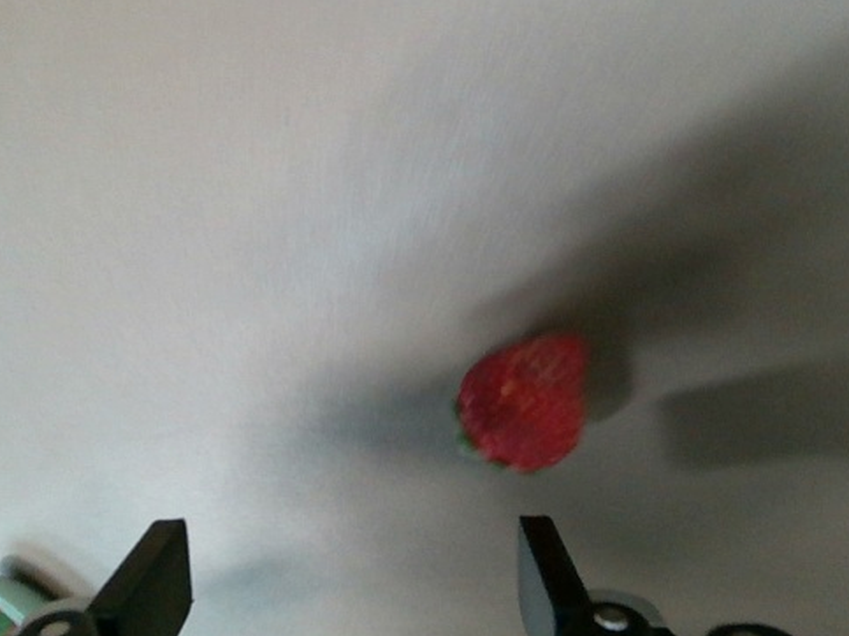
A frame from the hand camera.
Would a 1 cm slot accommodate the berry widthwise? (Y/N)
Answer: N
